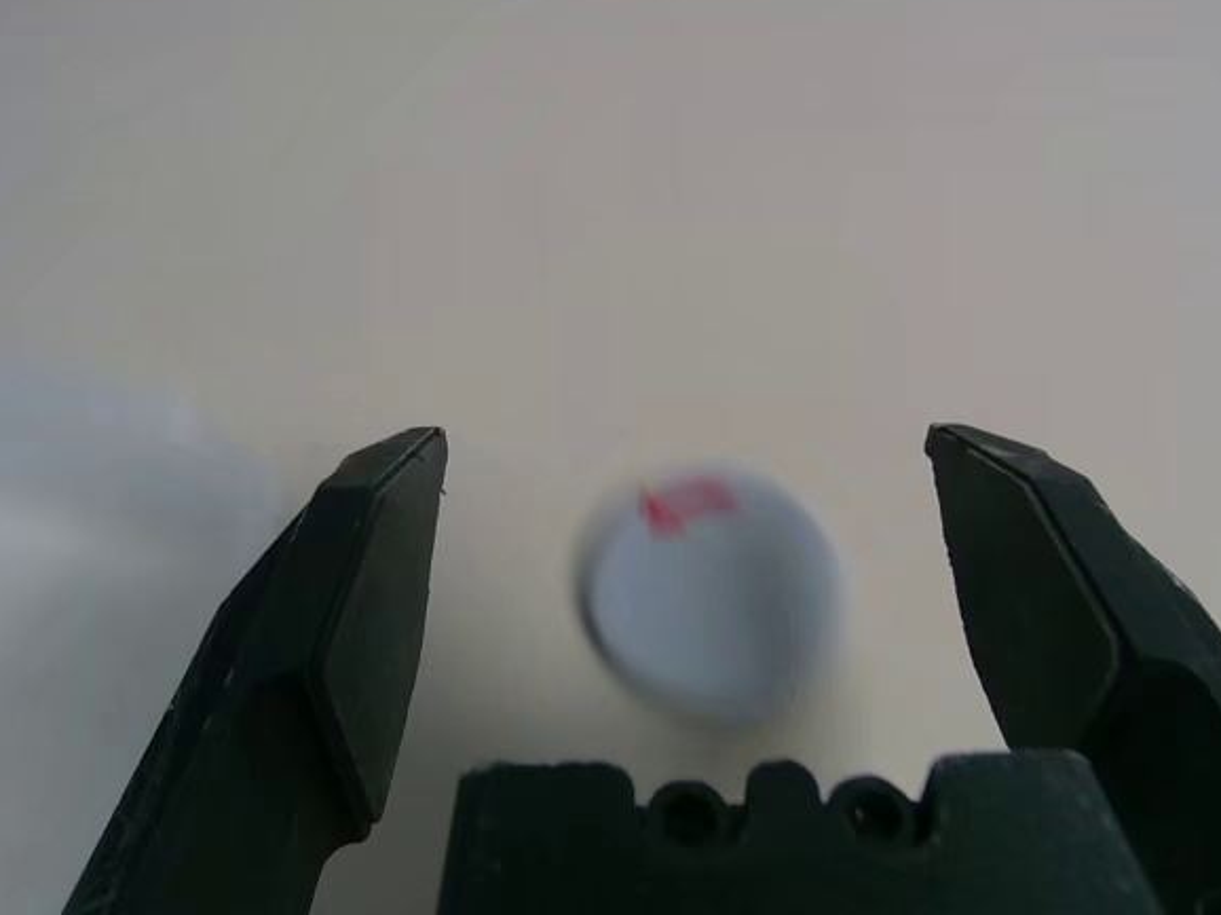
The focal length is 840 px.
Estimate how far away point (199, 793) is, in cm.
6.9
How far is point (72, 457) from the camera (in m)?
0.194
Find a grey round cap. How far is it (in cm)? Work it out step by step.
Position in the image: (712, 586)
Endpoints: (575, 557), (830, 625)
Apparent size = √((830 − 575)² + (625 − 557)²) = 264 px
Real size ≈ 5.2 cm
Depth = focal length × real size / apparent size = 840 × 5.2 / 264 = 16.5 cm
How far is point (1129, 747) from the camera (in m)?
0.078
